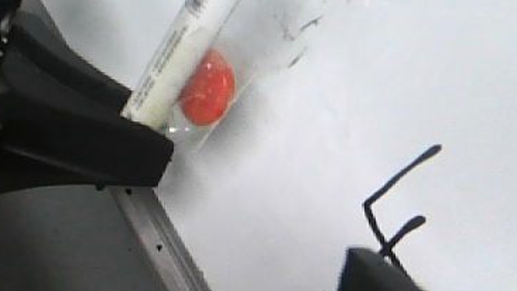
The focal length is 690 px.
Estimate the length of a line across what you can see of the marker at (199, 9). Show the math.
True span: about 1.5 cm
Endpoints: (186, 2), (222, 24)
Span in the image = sqrt((222 - 186)^2 + (24 - 2)^2) = 42 px
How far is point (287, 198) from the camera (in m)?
0.273
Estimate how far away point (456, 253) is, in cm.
22.8
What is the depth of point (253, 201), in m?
0.284
